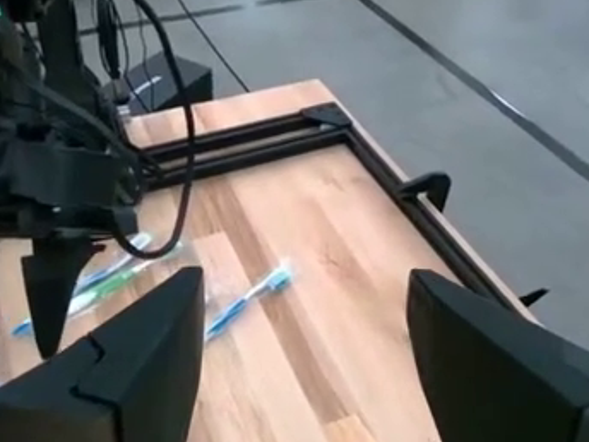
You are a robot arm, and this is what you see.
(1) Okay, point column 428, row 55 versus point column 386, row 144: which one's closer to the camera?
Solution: point column 386, row 144
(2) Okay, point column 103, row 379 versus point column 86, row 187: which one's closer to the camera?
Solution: point column 103, row 379
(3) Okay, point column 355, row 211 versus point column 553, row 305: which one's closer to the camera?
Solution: point column 355, row 211
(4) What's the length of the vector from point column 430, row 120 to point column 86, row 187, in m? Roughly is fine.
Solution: The distance is about 2.3 m.
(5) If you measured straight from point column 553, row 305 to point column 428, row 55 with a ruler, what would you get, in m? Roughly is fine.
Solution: About 1.6 m.
